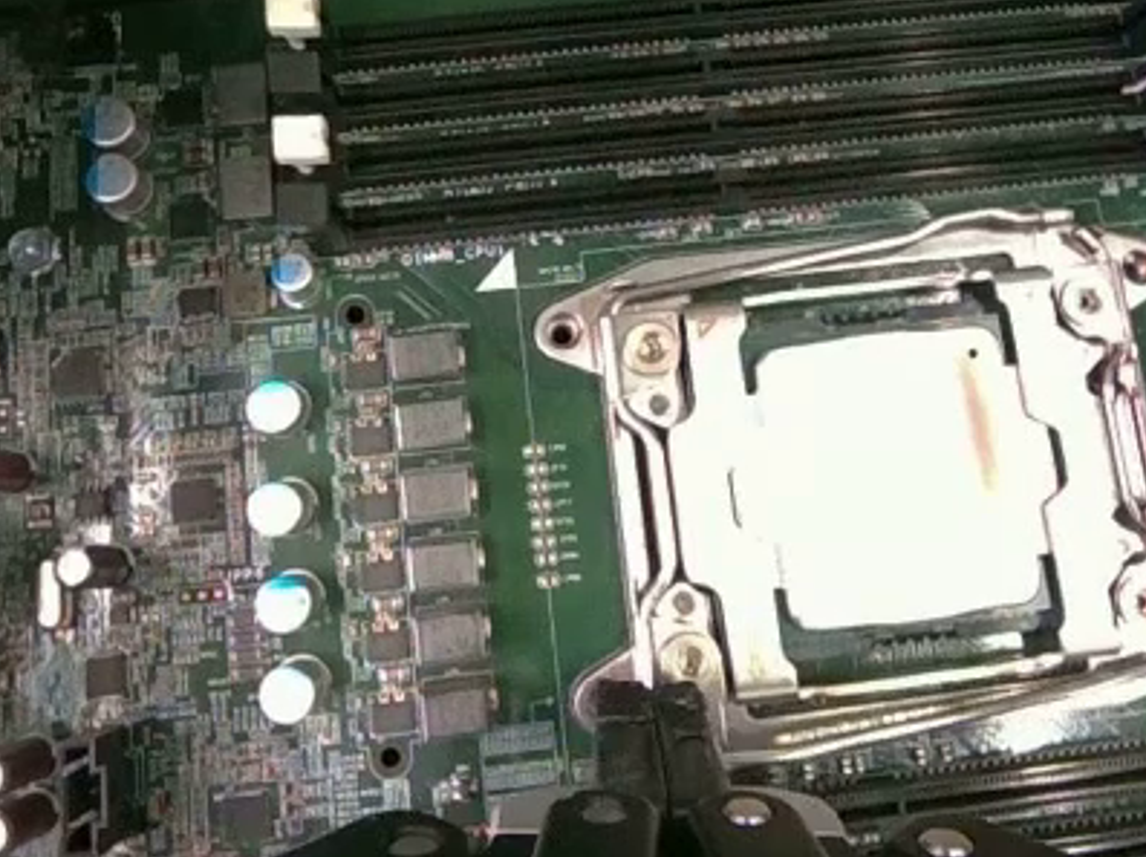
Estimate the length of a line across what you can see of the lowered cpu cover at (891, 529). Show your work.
True size ≈ 7.4 cm
Edges: (849, 244), (922, 735)
Size in the image = √((922 - 849)² + (735 - 244)²) = 496 px
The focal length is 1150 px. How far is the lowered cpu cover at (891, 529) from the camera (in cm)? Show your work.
Distance = focal length × true size / size in the image = 1150 × 7.4 / 496 = 17.2 cm
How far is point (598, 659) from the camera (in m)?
0.17
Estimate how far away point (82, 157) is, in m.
0.18
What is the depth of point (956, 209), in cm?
18.4
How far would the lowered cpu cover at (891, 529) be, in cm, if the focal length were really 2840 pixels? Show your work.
Distance = focal length × true size / size in the image = 2840 × 7.4 / 496 = 42.4 cm
